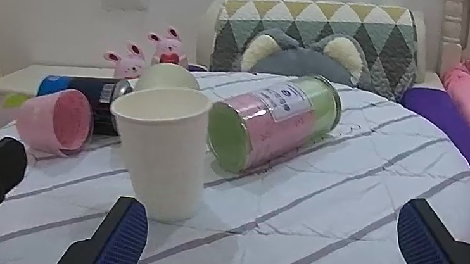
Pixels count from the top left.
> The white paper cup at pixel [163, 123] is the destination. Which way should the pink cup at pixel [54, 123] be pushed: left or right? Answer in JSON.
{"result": "right"}
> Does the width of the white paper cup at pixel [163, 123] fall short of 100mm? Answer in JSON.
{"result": true}
